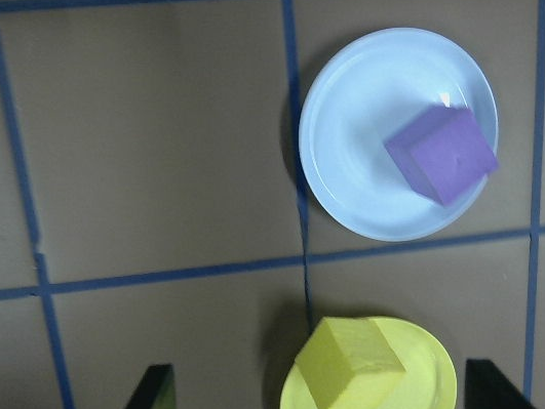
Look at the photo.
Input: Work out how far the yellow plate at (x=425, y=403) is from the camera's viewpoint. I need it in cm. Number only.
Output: 50.6
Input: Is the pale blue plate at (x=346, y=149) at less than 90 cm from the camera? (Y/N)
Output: Y.
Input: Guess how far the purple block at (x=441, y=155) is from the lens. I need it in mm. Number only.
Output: 390
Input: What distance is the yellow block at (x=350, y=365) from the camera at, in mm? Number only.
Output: 400
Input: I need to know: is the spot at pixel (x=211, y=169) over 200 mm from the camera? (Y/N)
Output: Y.
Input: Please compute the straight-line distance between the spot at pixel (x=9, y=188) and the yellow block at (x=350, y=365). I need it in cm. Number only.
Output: 32.9
